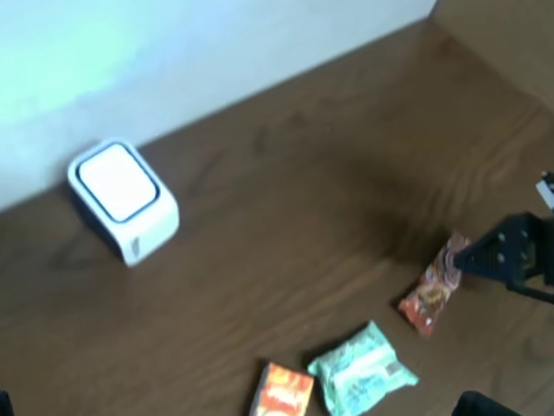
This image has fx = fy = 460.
Operator: Scanning the image right to left, which of the white barcode scanner or the orange packet at <286, 385> would the arm reach last?
A. the orange packet
B. the white barcode scanner
Robot: B. the white barcode scanner
Operator: Which arrow key, right or left, moves a cursor on this image from the teal packet at <358, 371> toward the white barcode scanner?
A. left
B. right
Robot: A. left
